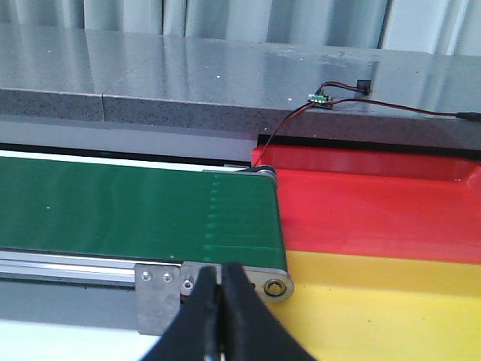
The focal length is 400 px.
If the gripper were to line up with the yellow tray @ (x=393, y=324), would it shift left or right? right
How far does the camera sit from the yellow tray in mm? 335
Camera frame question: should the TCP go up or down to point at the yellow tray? down
